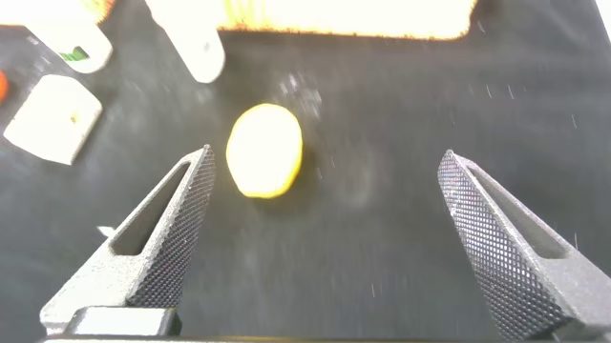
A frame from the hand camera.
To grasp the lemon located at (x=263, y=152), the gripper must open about 7cm.
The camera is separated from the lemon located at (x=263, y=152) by 27cm.
